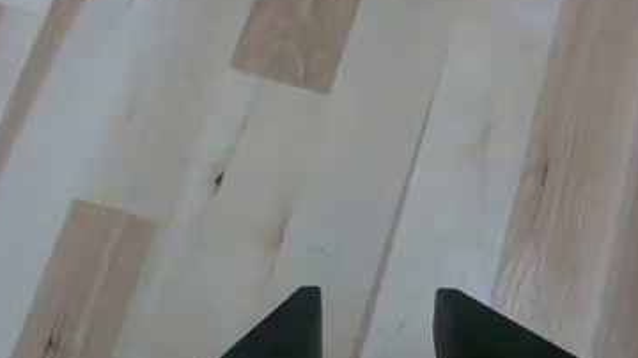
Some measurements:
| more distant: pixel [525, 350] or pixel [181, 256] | Pixel [181, 256] |
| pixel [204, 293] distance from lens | 9.1 inches |
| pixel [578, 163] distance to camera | 9.7 inches |
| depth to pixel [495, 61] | 10.2 inches |
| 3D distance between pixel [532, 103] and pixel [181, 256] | 6.5 inches |
